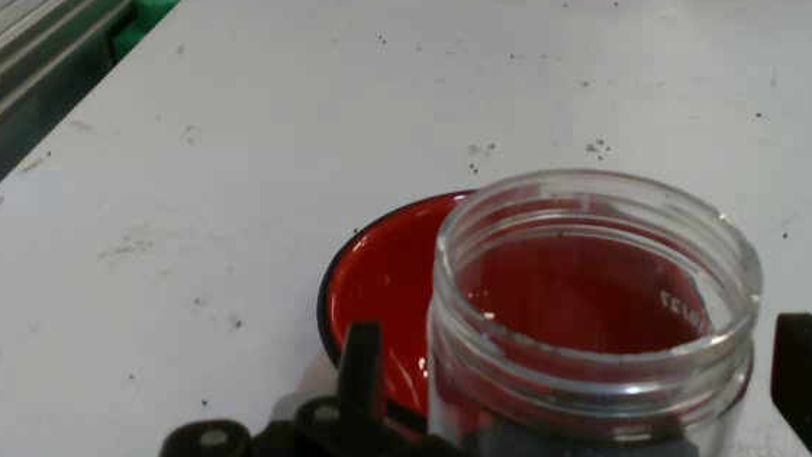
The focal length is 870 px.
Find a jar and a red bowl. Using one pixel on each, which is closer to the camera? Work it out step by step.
Jar: at (595, 301), depth ≈ 21.5 cm
Red bowl: at (379, 276), depth ≈ 38.8 cm
Comparison: 21.5 < 38.8
Closer: jar
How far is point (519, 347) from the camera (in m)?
0.16
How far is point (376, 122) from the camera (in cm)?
59.6
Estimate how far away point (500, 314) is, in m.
0.21
